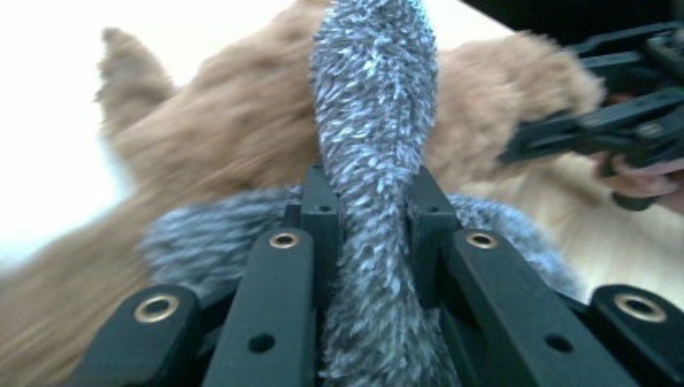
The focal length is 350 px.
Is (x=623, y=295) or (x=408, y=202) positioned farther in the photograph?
(x=408, y=202)

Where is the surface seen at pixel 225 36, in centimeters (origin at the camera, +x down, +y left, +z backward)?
(-13.4, 9.9, -29.6)

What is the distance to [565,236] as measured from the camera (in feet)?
0.813

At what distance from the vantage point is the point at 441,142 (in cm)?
16.3

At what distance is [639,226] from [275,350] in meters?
0.325

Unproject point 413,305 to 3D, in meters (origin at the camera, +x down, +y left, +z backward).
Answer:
(0.026, -0.017, -0.081)

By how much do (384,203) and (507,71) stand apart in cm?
12.0

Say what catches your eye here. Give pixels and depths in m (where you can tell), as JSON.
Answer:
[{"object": "grey cloth", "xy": [371, 162], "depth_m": 0.094}, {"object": "bear", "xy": [233, 121]}]

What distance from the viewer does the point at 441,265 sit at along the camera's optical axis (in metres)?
0.081

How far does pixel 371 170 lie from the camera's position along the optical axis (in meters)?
0.093

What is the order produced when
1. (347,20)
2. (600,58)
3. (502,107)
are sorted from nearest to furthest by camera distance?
(347,20) → (502,107) → (600,58)

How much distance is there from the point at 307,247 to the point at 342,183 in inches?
0.99

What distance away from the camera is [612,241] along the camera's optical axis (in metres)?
0.255

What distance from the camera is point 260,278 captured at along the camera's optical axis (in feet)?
0.212

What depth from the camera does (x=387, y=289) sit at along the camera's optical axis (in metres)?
0.080

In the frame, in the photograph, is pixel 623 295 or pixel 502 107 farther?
pixel 502 107

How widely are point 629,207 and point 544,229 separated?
0.065m

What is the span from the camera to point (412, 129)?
102 mm
